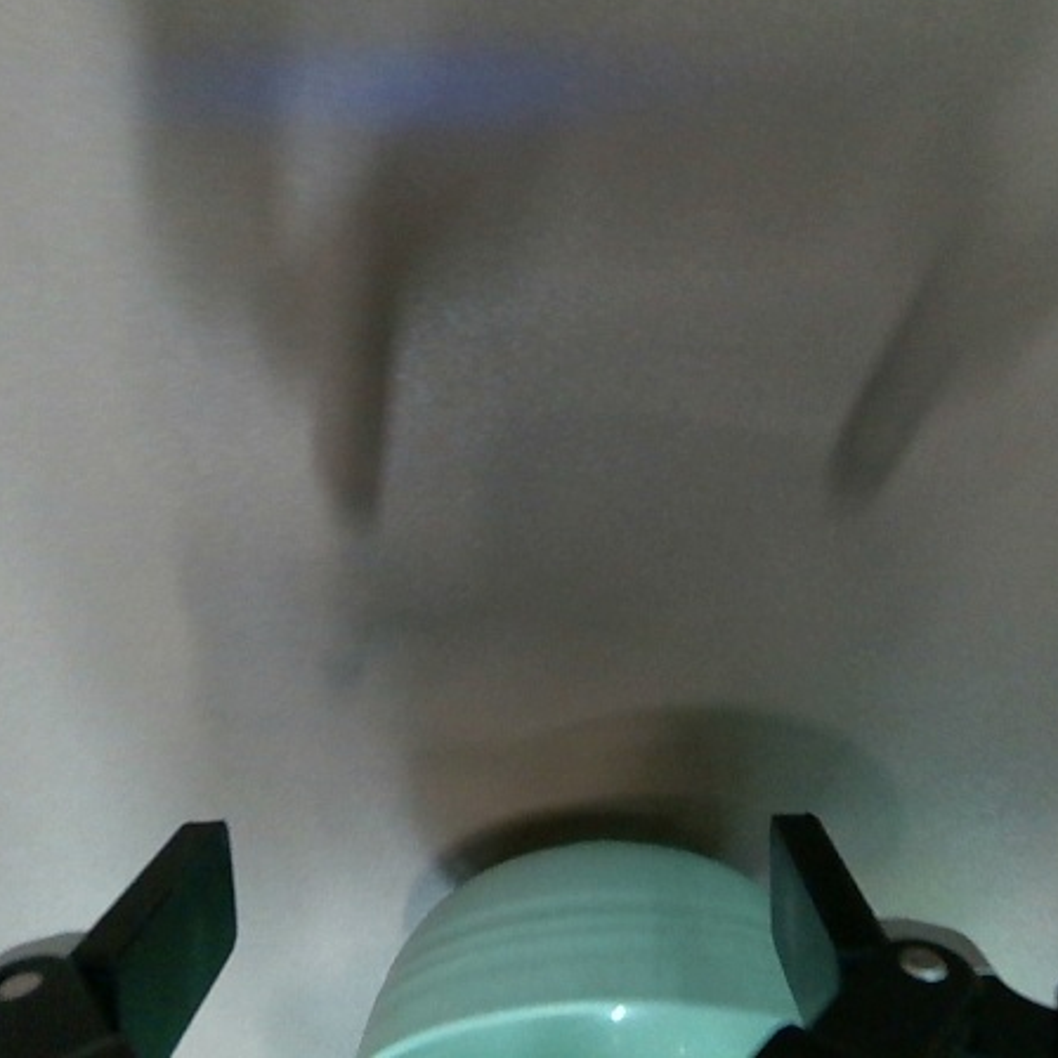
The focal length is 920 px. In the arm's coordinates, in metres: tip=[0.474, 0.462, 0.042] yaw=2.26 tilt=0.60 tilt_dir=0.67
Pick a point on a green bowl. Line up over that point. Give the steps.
Green bowl: at (584, 950)
Spot straight below the gripper: (514, 639)
Offset right in the image ≈ 0.015 m
Offset up in the image ≈ -0.048 m
Image right, in the arm's axes = (cos(yaw), sin(yaw)) = (cos(2.26), sin(2.26)) = (-0.636, 0.772)
Image up, in the arm's axes = (-sin(yaw), cos(yaw)) = (-0.772, -0.636)
Move = offset right × image right + offset up × image up = 0.015 × (-0.636, 0.772) + (-0.048) × (-0.772, -0.636) = (0.028, 0.042) m
Target = tip + move = (0.474, 0.462) + (0.028, 0.042) = (0.502, 0.504) m
Length of the move = √(0.028² + 0.042²) = 0.050 m
Lined up to begin with (within 0.02 m)? 0.050 ≥ 0.02, so no
